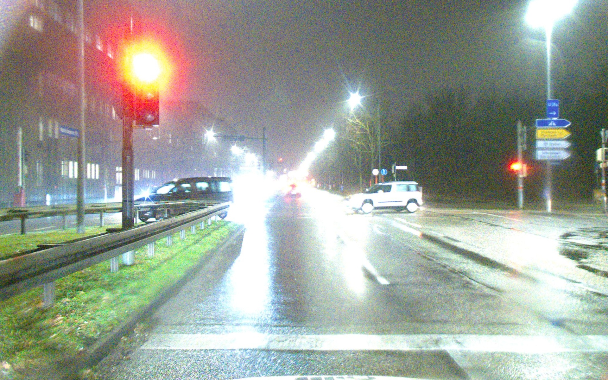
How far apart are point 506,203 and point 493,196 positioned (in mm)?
6941

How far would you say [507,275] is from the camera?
914 centimetres

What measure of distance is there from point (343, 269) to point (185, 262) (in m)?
2.95

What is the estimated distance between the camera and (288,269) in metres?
9.47

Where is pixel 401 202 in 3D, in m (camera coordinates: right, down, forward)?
(4.94, 0.80, 27.29)

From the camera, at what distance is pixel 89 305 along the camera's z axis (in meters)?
5.49

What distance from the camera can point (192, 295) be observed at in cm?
722

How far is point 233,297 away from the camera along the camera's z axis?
7.28 meters

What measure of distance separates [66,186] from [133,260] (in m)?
50.6

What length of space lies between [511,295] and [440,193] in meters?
50.9

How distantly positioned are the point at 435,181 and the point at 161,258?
55.6 metres

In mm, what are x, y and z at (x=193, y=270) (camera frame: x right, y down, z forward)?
(-1958, 1345, 8662)

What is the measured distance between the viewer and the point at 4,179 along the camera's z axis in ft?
137

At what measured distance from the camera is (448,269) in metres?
9.70

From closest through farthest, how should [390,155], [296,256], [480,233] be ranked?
[296,256]
[480,233]
[390,155]

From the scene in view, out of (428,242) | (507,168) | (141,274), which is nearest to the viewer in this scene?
(141,274)

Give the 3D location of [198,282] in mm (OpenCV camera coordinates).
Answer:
(-1767, 1464, 8171)

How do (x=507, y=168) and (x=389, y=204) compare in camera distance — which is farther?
(x=507, y=168)

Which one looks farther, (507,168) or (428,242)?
(507,168)

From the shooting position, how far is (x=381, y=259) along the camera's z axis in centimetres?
1100

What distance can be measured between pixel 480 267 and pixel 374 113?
47291 mm

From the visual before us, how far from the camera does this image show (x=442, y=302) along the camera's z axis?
704 centimetres

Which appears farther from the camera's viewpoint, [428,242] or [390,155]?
[390,155]
